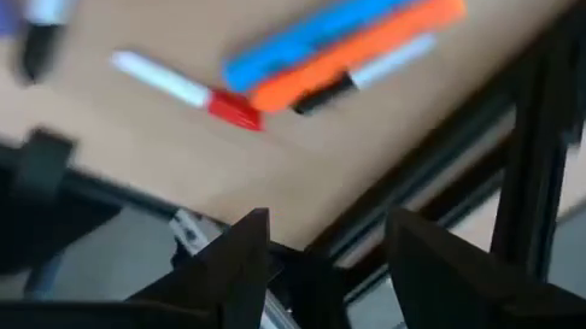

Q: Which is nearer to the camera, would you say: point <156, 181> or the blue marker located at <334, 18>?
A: the blue marker located at <334, 18>
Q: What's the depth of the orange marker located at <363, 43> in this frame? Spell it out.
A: two hundred seven millimetres
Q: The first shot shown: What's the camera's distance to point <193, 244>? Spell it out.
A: two hundred ninety millimetres
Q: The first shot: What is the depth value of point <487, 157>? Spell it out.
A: two hundred eighty-two millimetres
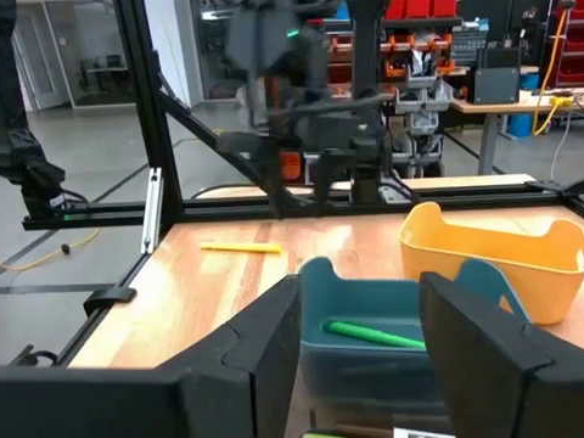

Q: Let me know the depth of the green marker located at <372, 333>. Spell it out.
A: four hundred twelve millimetres
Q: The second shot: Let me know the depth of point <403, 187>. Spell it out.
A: seven hundred twenty-six millimetres
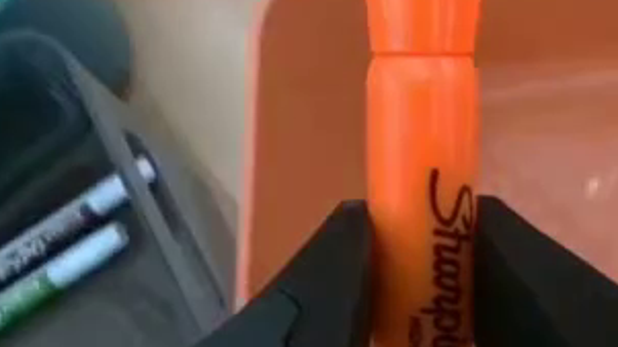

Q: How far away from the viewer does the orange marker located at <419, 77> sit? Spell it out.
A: eighty-nine millimetres
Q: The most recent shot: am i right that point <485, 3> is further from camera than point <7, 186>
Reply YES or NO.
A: NO
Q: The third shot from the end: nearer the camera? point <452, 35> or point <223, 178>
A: point <452, 35>
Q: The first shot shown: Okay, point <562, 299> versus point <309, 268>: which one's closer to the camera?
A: point <562, 299>
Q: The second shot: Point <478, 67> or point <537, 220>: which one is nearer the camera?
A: point <537, 220>
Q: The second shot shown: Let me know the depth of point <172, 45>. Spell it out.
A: four thousand nine hundred thirty-seven millimetres
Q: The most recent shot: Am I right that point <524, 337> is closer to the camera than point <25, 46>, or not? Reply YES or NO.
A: YES
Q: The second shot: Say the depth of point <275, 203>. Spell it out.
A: four hundred fifty-two millimetres
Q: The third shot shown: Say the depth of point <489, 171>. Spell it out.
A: two hundred eleven millimetres
